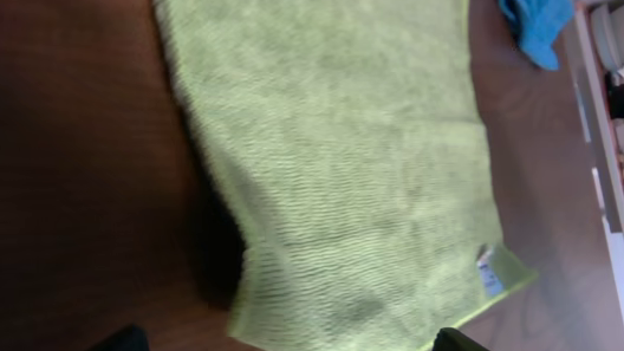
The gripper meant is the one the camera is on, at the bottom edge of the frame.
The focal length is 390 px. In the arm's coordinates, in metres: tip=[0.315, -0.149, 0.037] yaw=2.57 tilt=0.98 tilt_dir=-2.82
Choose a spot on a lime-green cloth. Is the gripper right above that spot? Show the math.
Lime-green cloth: pixel (324, 84)
Going straight down, the gripper lands at: (185, 334)
Error right in the picture ~ 0.063 m
Error up in the picture ~ 0.119 m
Picture right, in the arm's axes = (cos(yaw), sin(yaw)) = (cos(2.57), sin(2.57)) = (-0.841, 0.541)
Picture up, in the arm's axes = (-sin(yaw), cos(yaw)) = (-0.541, -0.841)
Move = error right * picture right + error up * picture up = 0.063 * (-0.841, 0.541) + 0.119 * (-0.541, -0.841) = (-0.117, -0.066) m
Target = tip + move = (0.315, -0.149) + (-0.117, -0.066) = (0.198, -0.215) m
Distance to move = sqrt((-0.117)**2 + (-0.066)**2) = 0.134 m
Lined up (within 0.02 m)? 0.134 >= 0.02, so no
